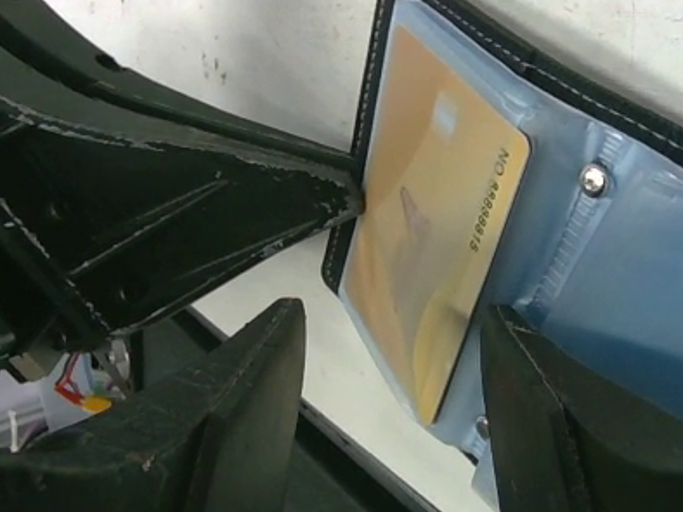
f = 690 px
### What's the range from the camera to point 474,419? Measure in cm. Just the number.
16.2

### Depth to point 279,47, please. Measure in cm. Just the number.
22.6

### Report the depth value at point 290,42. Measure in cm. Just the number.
22.0

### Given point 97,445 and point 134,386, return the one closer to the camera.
point 97,445

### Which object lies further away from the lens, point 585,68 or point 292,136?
point 292,136

